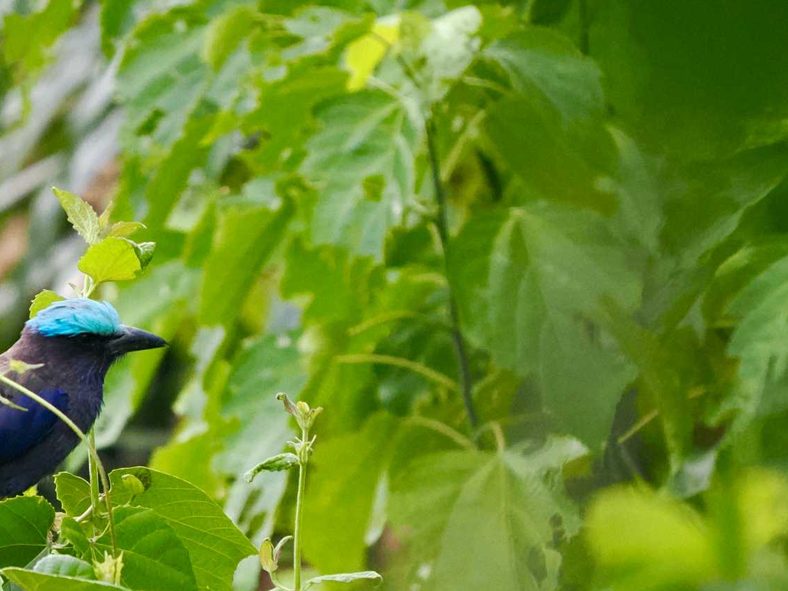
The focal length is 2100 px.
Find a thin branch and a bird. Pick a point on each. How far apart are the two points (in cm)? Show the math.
Thin branch: at (451, 293), depth ≈ 164.2 cm
Bird: at (11, 413), depth ≈ 139.1 cm
Difference in the image plane ≈ 33.8 cm
Depth difference = 164.2 - 139.1 = 25.1 cm
Straight-line distance = sqrt(difference in the image plane^2 + depth difference^2) = sqrt(33.8^2 + 25.1^2) = 42.1 cm
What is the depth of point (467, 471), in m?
1.57
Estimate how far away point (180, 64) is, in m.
1.76
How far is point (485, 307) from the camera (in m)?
1.56
